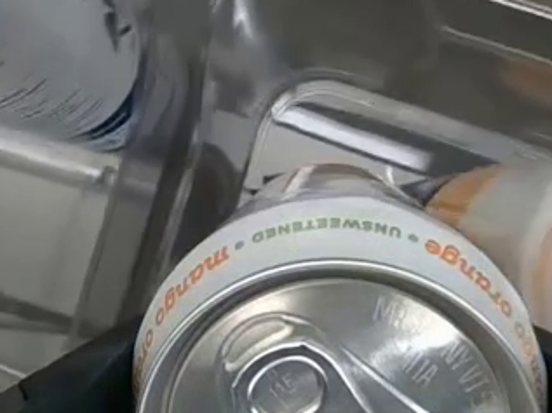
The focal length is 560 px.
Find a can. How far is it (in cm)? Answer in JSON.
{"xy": [343, 375], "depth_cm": 8.3}
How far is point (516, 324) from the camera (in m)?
0.08
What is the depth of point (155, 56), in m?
0.24
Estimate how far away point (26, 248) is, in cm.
24.5
